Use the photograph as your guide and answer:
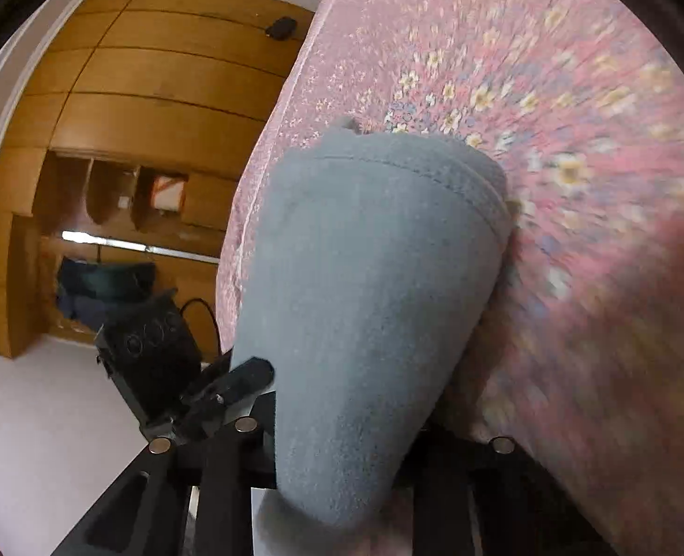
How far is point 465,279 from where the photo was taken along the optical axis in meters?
0.069

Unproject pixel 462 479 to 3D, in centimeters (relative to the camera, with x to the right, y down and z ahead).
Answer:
(3.4, 5.5, 6.0)

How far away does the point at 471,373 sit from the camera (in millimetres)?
89

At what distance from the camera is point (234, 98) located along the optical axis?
5.268 feet

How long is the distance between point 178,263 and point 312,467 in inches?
88.57

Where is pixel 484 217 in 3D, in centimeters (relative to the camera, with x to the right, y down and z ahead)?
(3.8, -1.6, 6.8)

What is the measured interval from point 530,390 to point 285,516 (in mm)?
87

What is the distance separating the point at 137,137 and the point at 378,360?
206.9 cm

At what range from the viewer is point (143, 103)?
1282 millimetres

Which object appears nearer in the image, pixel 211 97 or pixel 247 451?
pixel 247 451

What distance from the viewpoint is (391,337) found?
6.8 cm

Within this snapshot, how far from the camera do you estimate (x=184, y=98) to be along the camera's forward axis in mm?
1430

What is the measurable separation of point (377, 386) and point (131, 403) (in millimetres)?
208

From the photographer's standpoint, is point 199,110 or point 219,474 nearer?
point 219,474

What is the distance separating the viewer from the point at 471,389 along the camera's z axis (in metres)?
0.087

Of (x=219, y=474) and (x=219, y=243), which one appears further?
(x=219, y=243)

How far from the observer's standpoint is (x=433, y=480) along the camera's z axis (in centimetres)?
6.2
